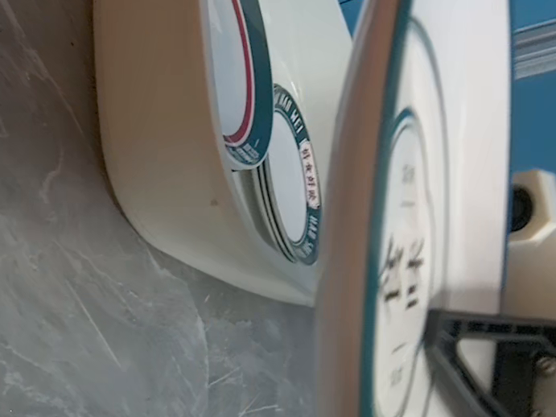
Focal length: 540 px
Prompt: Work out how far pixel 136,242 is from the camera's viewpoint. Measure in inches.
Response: About 14 inches

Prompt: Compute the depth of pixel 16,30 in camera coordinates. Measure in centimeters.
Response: About 27 centimeters

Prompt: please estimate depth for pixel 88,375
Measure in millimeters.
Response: About 278 millimeters

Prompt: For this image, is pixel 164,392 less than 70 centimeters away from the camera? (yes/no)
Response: Yes

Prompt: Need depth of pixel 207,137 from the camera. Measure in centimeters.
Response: About 27 centimeters

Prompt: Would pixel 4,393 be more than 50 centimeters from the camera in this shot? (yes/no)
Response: No

